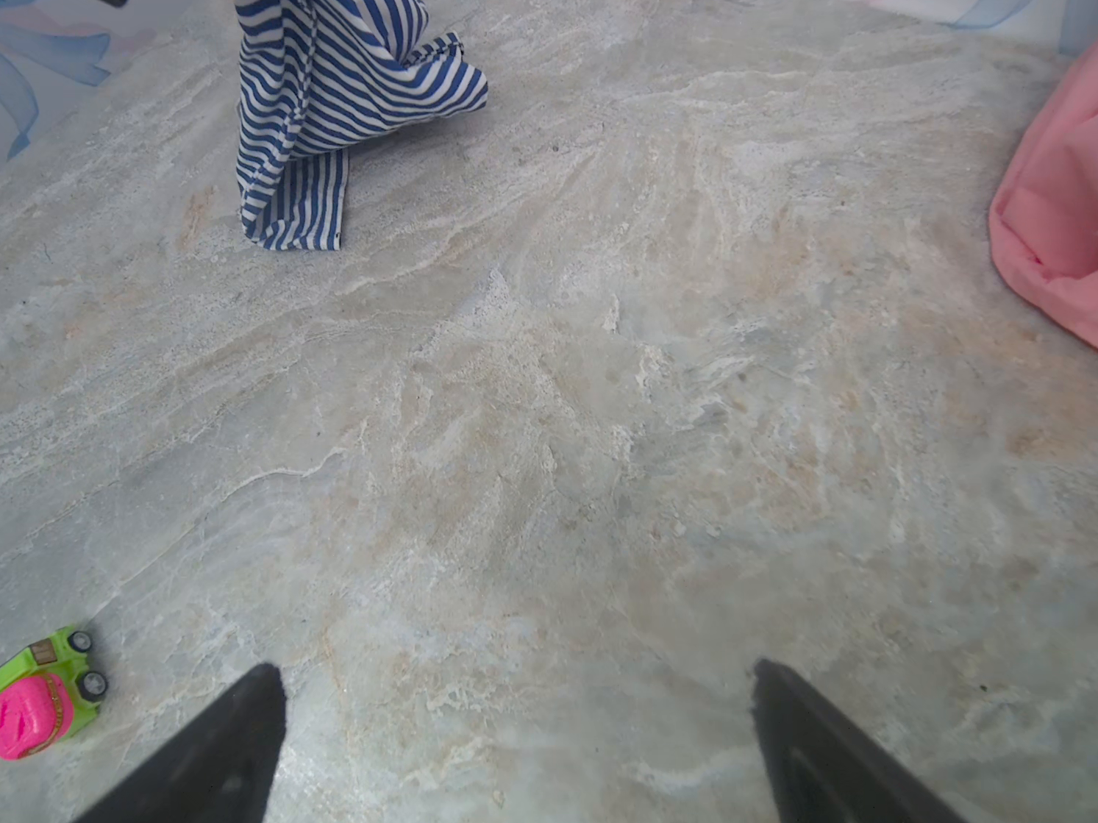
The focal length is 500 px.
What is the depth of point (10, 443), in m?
0.31
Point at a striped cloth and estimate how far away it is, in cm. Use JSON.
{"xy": [339, 73], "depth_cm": 29.9}
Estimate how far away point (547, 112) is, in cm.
37.0
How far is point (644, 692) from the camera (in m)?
0.22
